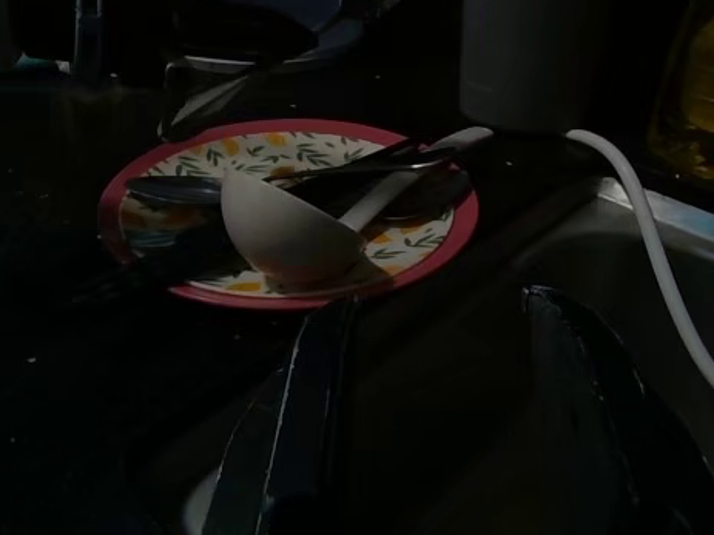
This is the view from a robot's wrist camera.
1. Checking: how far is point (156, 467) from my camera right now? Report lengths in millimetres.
I'd say 252 mm.
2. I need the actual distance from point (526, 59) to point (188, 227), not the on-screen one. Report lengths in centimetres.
Approximately 27.4 cm.
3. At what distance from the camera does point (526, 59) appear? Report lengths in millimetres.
About 445 mm from the camera.
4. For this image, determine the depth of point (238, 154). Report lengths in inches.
Point (238, 154) sits about 16.9 in away.
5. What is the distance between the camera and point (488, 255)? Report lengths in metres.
About 0.392 m from the camera.
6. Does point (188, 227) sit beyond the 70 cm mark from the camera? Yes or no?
No.
